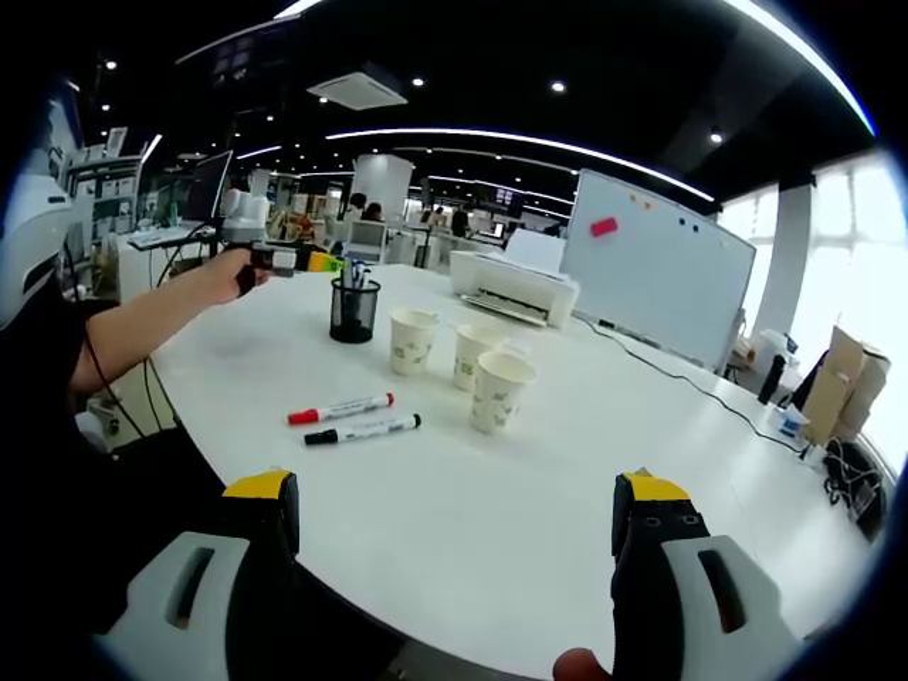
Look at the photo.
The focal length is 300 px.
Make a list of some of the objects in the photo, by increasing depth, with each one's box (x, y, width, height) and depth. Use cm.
black marker: [305, 414, 116, 31], 27.1 cm
red marker: [288, 393, 106, 33], 28.8 cm
white paper cup: [471, 352, 65, 81], 31.9 cm
white paper cup: [454, 325, 54, 65], 40.6 cm
white paper cup: [392, 309, 46, 67], 40.8 cm
black mesh pen holder: [329, 278, 53, 65], 47.6 cm
white printer: [450, 251, 130, 77], 95.0 cm
whiteboard: [562, 170, 193, 199], 101.8 cm
red whiteboard eraser: [590, 217, 29, 21], 105.6 cm

